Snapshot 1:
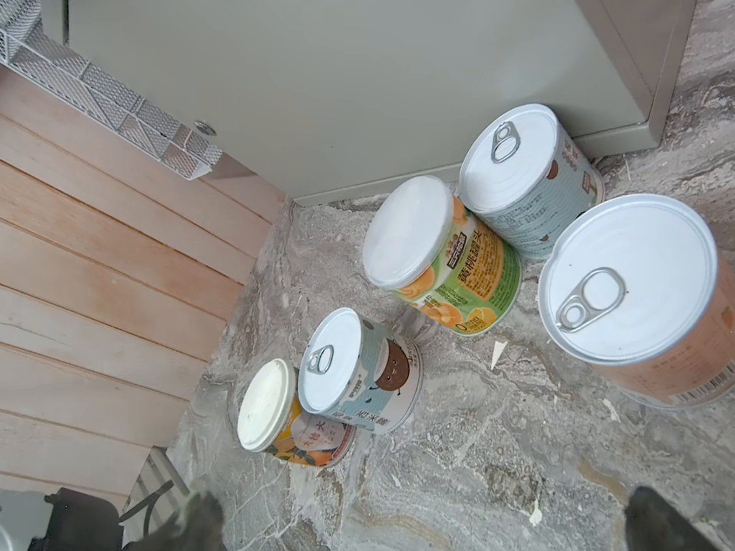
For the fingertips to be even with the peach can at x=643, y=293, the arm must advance 3.6 in.
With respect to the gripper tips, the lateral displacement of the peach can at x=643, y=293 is 3.7 in to the right.
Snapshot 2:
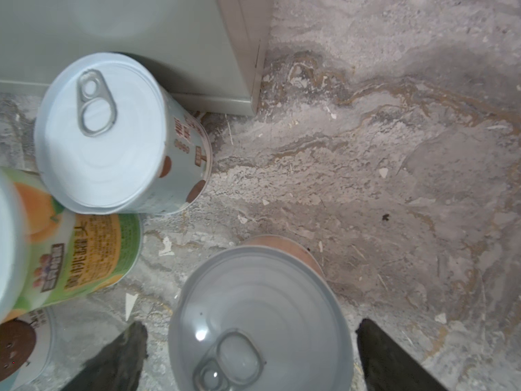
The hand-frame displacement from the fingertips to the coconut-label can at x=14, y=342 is 6.2 in to the left, 2.5 in down and 1.5 in forward.
